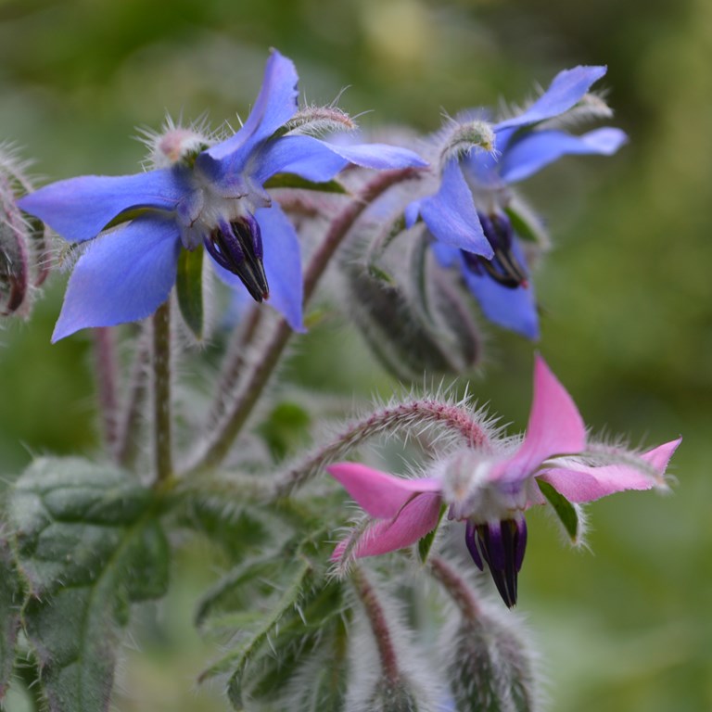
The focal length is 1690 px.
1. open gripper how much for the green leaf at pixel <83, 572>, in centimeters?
1.1 centimeters.
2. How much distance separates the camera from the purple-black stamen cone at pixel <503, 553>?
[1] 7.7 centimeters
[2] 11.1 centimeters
[2] 11.1 centimeters
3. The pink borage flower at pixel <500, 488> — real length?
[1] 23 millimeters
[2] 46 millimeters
[1] 23 millimeters
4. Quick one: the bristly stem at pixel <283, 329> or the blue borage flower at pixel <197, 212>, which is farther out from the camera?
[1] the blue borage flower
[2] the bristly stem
[2] the bristly stem
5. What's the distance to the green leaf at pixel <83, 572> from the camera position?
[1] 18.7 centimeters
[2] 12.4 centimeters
[2] 12.4 centimeters
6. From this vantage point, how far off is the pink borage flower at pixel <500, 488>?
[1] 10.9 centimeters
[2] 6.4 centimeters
[1] 10.9 centimeters
